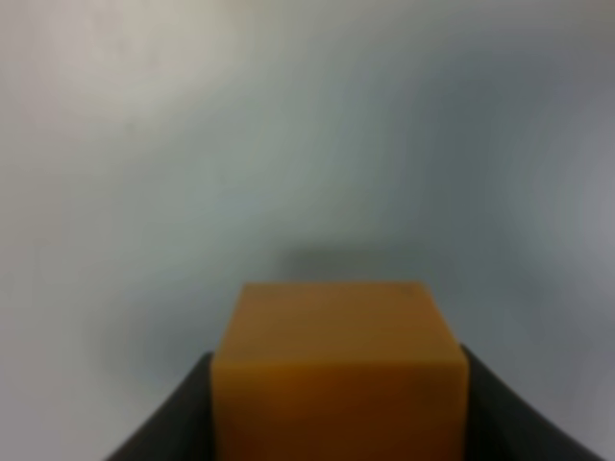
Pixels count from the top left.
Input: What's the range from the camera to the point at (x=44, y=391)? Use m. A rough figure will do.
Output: about 0.19 meters
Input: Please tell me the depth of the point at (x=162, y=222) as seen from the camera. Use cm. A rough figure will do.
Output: about 18 centimeters
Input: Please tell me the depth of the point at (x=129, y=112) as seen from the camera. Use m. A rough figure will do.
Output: about 0.17 meters
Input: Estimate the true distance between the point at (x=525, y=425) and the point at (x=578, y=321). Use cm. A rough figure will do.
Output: about 9 centimeters
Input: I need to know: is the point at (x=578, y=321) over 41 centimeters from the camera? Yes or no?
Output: no
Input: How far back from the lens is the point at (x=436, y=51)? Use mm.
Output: about 164 millimeters
